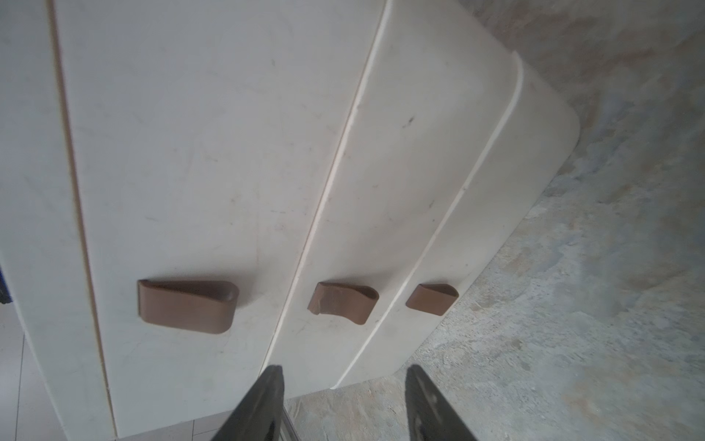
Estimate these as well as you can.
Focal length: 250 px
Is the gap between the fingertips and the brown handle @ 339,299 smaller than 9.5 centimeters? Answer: yes
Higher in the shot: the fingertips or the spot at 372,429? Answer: the fingertips
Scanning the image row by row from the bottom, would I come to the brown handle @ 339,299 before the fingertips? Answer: no
